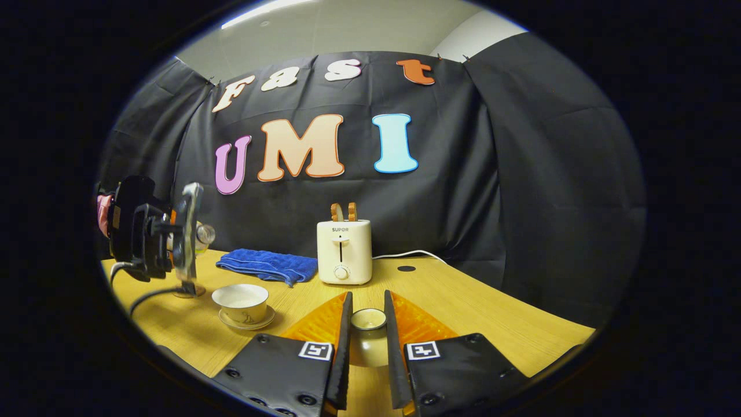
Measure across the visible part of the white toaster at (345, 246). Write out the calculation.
Physical size ≈ 13.4 cm
Edge pixels: (317, 247), (371, 246)
Size in pixels = √((371 - 317)² + (247 - 246)²) = 54 px
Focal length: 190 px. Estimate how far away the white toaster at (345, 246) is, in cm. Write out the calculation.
Distance from the camera = focal length × physical size / size in pixels = 190 × 13.4 / 54 = 47.1 cm
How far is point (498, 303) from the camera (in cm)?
25.3
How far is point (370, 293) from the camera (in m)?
0.391
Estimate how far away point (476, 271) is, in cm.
64.8
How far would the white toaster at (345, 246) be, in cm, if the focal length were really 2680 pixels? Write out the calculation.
Distance from the camera = focal length × physical size / size in pixels = 2680 × 13.4 / 54 = 665.0 cm
